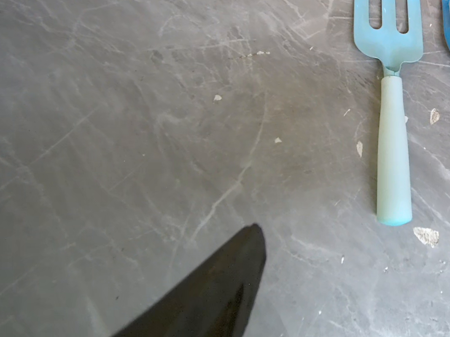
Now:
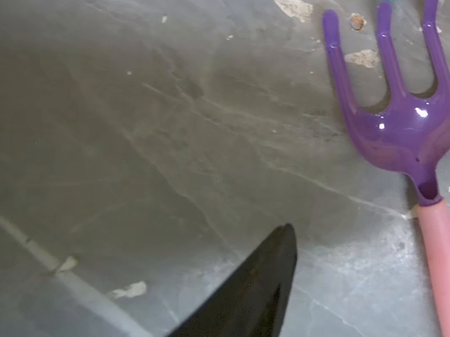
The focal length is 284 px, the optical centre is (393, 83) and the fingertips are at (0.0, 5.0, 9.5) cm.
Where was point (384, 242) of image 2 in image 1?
out of view
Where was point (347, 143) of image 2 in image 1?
out of view
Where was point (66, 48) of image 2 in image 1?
[279, 296]
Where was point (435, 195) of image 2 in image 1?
out of view
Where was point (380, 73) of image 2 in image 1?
out of view
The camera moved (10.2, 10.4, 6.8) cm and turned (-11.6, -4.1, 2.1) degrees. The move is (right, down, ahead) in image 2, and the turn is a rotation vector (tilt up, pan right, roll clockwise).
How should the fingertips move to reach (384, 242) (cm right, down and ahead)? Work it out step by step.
Match in image 1: out of view, so can't triangulate
Depth by eye: about 16.2 cm
Right of the camera: about -0.5 cm
Down from the camera: about 8.5 cm
From the fingertips = (right, down, depth) - fingertips = (-0.5, 8.5, 16.2) - (0.0, 5.0, 9.5) = (-0.5, 3.5, 6.7) cm
Between the fingers? no
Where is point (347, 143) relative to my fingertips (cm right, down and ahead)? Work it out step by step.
Match in image 1: out of view, so can't triangulate
Depth by eye: about 16.3 cm
Right of the camera: about -2.7 cm
Down from the camera: about 3.2 cm
From the fingertips = (right, down, depth) - fingertips = (-2.7, 3.2, 16.3) - (0.0, 5.0, 9.5) = (-2.7, -1.8, 6.8) cm
Between the fingers? no
